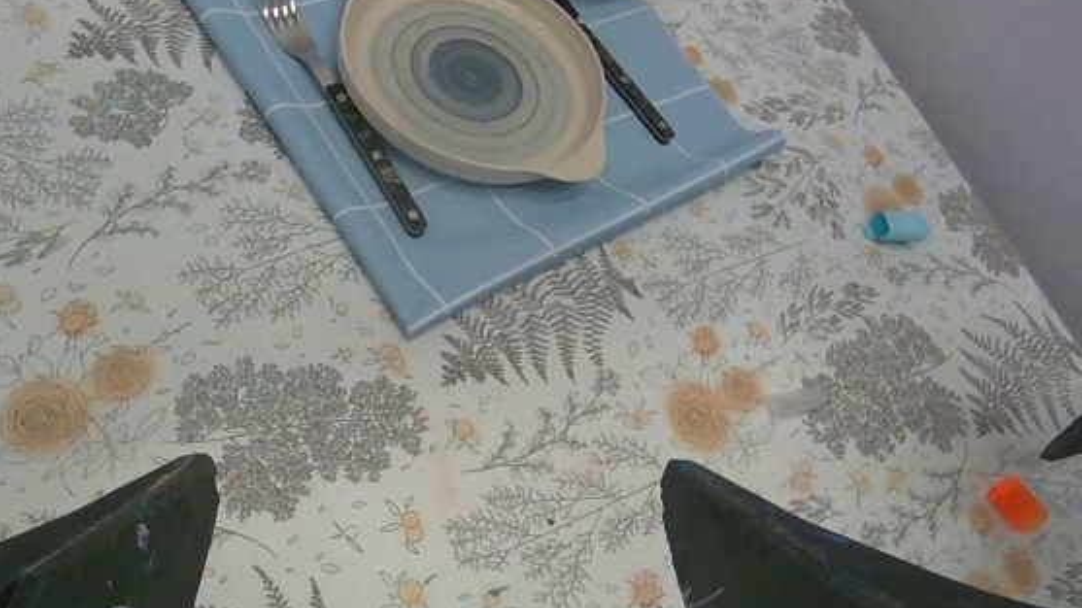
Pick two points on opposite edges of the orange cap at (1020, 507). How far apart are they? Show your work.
Real span ≈ 4.0 cm
Endpoints: (997, 482), (1038, 527)
Span in the image = sqrt((1038 - 997)^2 + (527 - 482)^2) = 61 px
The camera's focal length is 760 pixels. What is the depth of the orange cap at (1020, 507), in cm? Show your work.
Depth = focal length * real span / span in the image = 760 * 4.0 / 61 = 49.8 cm
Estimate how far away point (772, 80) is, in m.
0.624
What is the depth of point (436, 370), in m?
0.434
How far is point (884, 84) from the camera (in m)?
0.667
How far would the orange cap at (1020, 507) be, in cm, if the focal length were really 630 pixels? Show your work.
Depth = focal length * real span / span in the image = 630 * 4.0 / 61 = 41.3 cm
